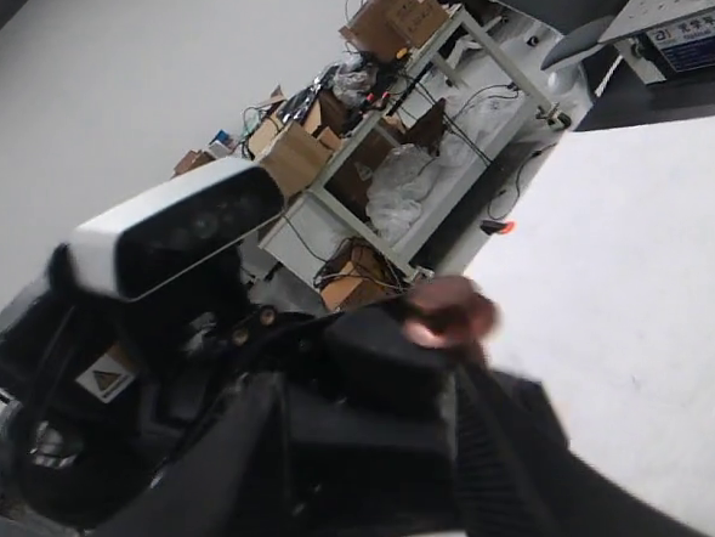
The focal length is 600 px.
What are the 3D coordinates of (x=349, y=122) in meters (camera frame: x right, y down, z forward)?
(-0.038, -0.651, 2.625)

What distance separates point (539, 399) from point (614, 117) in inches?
28.65

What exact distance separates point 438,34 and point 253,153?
1034 mm

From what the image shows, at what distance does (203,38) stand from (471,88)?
2.062 m

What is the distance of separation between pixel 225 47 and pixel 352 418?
4.466m

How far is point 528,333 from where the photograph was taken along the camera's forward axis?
61.5 centimetres

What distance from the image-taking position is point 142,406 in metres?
0.231

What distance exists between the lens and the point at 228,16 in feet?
13.759

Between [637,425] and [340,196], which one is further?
[340,196]

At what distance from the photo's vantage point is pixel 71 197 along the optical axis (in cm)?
409.0

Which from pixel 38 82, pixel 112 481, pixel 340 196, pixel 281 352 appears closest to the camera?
pixel 281 352

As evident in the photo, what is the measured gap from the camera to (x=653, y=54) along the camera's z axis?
76.3cm

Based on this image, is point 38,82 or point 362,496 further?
point 38,82

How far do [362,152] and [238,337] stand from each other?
2980 mm

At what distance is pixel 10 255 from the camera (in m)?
4.053

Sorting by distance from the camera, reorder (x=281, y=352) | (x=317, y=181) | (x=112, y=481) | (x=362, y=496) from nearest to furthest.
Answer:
(x=362, y=496) → (x=281, y=352) → (x=112, y=481) → (x=317, y=181)

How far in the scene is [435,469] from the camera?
0.148 m

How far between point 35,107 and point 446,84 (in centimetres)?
268.7

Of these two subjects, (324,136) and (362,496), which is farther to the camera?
(324,136)

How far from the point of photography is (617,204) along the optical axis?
2.101 ft

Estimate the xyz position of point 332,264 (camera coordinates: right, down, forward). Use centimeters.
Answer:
(-12.7, -2.1, 296.3)

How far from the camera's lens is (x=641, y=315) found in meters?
0.510

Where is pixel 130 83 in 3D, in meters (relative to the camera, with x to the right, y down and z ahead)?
(-1.558, -1.274, 4.088)
